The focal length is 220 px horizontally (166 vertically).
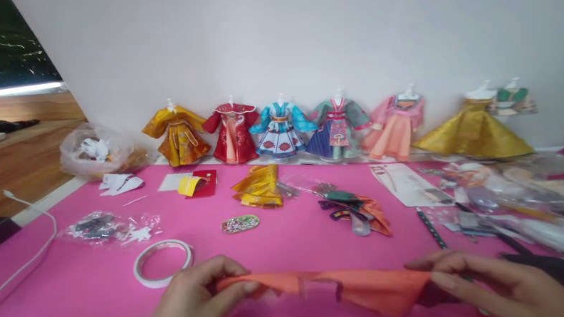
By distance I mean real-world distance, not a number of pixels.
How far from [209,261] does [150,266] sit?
0.209 m

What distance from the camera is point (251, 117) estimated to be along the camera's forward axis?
63.3 centimetres

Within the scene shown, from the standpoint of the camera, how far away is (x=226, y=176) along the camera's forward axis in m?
0.609

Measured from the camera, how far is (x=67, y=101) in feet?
1.949

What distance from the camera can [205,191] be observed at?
545mm

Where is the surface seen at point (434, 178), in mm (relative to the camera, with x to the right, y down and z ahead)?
(358, 65, 625)

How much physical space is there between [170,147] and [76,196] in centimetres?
30.2

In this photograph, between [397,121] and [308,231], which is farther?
[397,121]

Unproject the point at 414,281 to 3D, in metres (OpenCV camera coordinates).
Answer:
(0.120, 0.153, 0.239)

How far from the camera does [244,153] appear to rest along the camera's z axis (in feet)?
2.141

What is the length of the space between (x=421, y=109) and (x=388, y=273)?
0.541 m

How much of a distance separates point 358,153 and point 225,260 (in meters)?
0.558

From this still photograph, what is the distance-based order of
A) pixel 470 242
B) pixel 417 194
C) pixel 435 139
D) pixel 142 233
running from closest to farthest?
1. pixel 142 233
2. pixel 470 242
3. pixel 417 194
4. pixel 435 139

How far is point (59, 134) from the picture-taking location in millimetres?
546

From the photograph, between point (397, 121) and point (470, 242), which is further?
point (397, 121)

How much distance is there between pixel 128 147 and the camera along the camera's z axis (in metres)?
0.585

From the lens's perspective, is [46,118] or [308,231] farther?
[46,118]

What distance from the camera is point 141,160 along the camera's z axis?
636mm

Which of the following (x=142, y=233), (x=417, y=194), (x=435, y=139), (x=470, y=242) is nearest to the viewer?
(x=142, y=233)

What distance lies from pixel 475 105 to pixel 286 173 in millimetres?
489

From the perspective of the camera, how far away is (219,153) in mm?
680

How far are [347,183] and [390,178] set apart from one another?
0.374ft

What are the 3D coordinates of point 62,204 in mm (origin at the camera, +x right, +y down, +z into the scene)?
(-551, 155, 465)
